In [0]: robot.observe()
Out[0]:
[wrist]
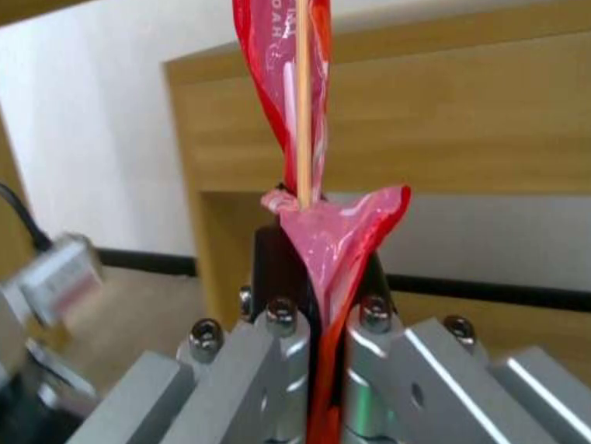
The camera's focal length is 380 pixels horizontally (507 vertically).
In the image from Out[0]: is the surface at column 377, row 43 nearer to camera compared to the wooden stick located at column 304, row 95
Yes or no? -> no
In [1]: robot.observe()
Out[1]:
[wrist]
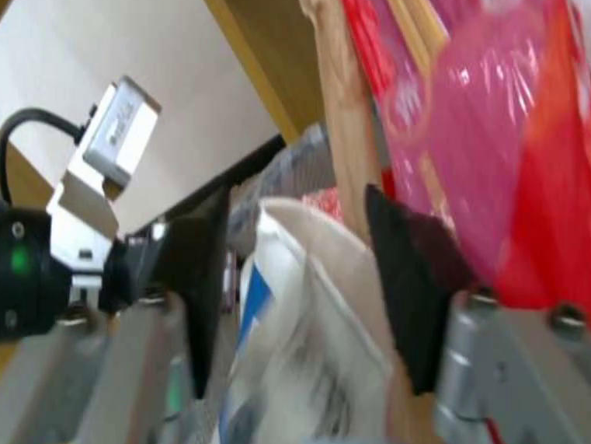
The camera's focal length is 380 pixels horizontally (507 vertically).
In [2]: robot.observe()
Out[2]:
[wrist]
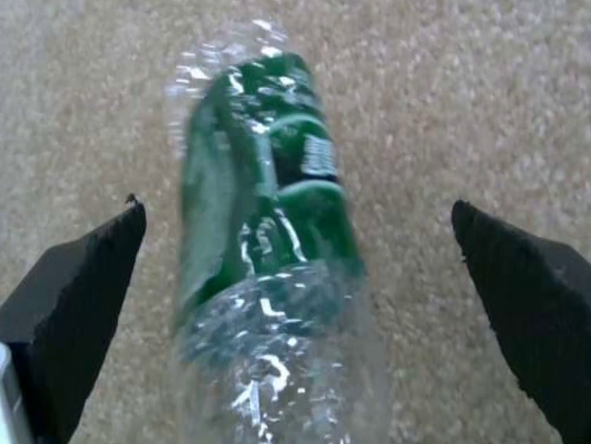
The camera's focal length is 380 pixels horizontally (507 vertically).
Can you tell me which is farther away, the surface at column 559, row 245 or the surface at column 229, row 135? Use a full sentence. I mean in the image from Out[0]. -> Checking the surface at column 559, row 245 against the surface at column 229, row 135, the farther from the camera turns out to be the surface at column 559, row 245.
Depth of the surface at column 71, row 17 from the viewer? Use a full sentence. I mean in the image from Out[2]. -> The range from the camera to the surface at column 71, row 17 is 11.1 inches.
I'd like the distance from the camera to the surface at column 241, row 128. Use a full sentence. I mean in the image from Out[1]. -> The camera is separated from the surface at column 241, row 128 by 37.0 inches.
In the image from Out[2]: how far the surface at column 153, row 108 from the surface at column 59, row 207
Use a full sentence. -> The surface at column 153, row 108 and the surface at column 59, row 207 sit about 2.6 inches from each other.
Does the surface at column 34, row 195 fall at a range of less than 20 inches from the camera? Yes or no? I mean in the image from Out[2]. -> yes
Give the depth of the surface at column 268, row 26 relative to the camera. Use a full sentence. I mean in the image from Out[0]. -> Relative to the camera, the surface at column 268, row 26 sits at a depth of 5.6 inches.
